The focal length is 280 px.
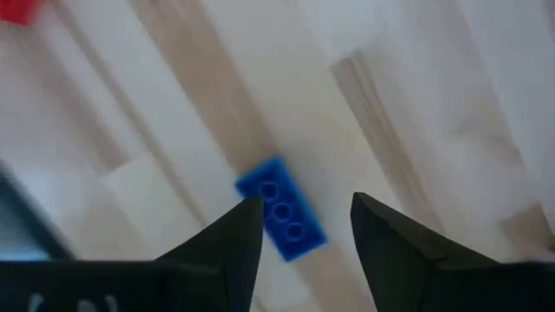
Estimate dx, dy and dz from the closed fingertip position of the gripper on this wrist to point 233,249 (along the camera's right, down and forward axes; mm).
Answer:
(-21, 3, -44)

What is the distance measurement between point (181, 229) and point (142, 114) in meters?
0.088

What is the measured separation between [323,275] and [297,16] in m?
0.189

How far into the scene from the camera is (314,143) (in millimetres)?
197

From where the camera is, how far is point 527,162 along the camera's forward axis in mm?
199

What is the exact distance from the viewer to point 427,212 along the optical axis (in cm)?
20.9

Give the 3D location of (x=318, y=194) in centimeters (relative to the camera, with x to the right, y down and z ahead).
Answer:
(2.8, 2.7, 20.6)

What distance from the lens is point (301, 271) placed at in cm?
22.2

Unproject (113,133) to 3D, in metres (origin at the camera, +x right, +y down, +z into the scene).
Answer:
(-0.117, -0.017, 0.195)

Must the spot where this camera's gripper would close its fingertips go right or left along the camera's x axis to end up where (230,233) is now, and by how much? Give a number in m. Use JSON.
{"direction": "left", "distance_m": 0.023}

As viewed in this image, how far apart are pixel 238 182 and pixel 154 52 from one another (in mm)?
101

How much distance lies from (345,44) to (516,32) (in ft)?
0.358

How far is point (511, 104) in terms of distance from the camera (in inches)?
7.47

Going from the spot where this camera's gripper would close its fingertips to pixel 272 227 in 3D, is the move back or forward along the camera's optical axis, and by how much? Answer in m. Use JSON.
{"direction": "forward", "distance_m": 0.080}

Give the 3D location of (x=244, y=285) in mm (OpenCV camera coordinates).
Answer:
(-10, 36, 78)

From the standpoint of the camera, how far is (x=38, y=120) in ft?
0.634

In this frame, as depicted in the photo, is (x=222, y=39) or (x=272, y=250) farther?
(x=272, y=250)

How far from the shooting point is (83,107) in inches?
7.52

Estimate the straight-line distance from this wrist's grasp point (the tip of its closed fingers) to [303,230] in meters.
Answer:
0.086

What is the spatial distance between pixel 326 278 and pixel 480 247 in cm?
12.1

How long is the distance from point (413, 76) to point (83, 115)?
0.737ft

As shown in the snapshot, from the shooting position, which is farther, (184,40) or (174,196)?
(174,196)

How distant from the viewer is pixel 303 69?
0.607ft

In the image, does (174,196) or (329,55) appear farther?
(174,196)

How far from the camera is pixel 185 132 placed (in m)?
0.195
